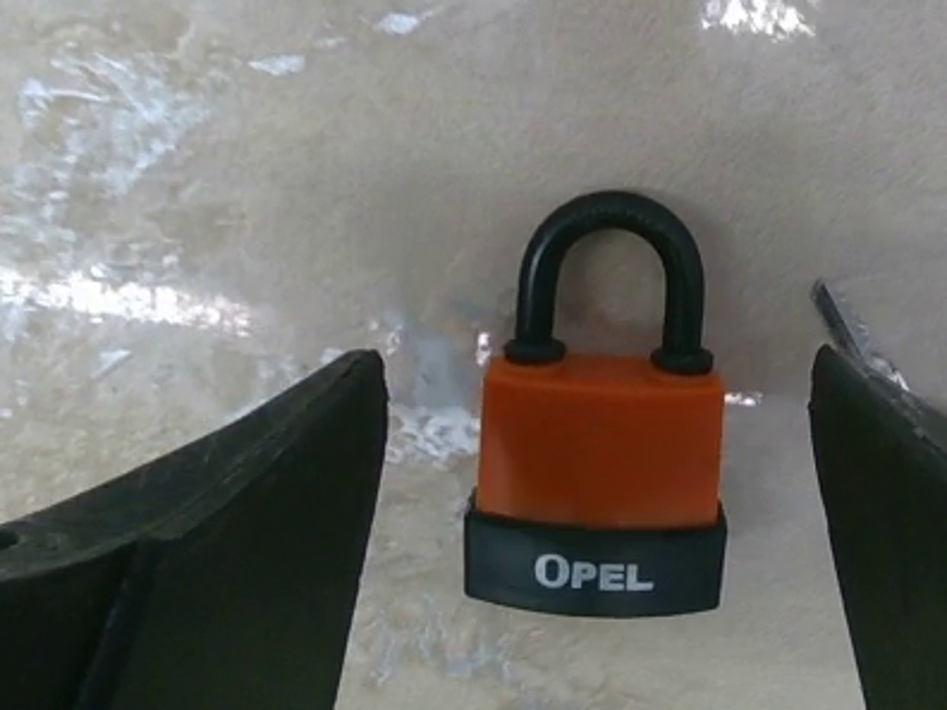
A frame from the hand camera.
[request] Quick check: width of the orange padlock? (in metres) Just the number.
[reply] 0.04
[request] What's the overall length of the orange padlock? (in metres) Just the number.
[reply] 0.07
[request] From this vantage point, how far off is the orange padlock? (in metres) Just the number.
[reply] 0.16
